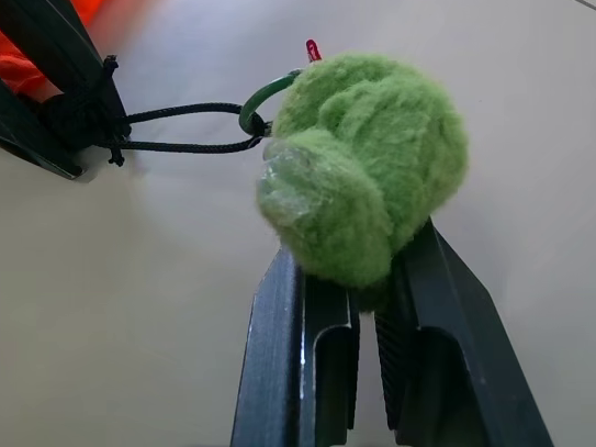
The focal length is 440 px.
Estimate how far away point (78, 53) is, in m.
0.13
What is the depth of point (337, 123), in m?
0.07
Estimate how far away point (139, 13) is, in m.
0.19
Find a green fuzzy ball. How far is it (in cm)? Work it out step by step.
Location: (367, 155)
Opposite edges: (286, 244), (423, 77)
Size in pixels = √((423 − 286)² + (244 − 77)²) = 216 px
Real size ≈ 3.4 cm
Distance from the camera = focal length × real size ÷ size in pixels = 440 × 3.4 ÷ 216 = 6.9 cm
